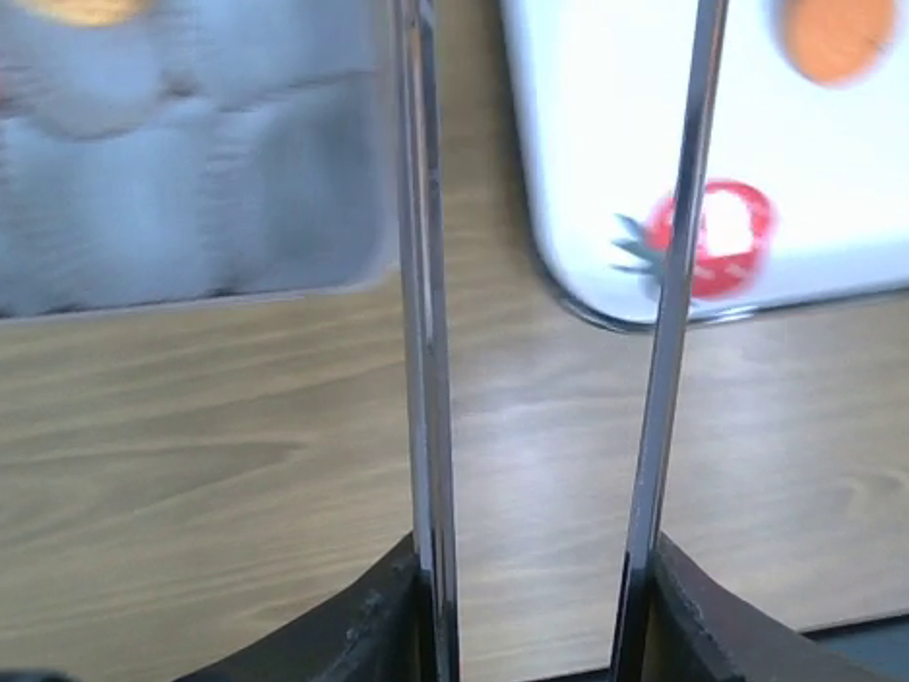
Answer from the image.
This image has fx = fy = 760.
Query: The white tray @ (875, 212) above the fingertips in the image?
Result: yes
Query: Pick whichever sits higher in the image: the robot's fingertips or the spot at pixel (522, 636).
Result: the robot's fingertips
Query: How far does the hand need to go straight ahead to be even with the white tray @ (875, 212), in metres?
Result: 0.184
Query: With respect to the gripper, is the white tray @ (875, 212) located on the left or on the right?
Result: right
